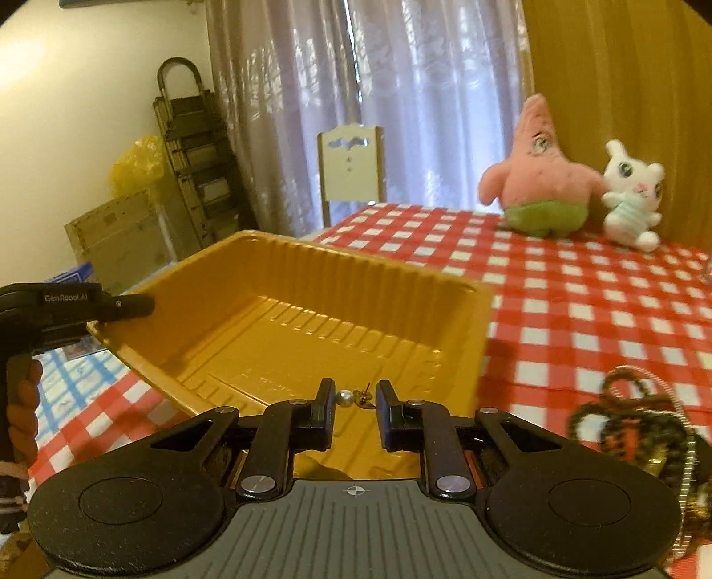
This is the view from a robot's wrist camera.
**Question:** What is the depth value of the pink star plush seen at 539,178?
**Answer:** 0.43m

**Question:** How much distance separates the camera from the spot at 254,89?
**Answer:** 1.61m

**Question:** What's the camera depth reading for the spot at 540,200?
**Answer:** 0.44m

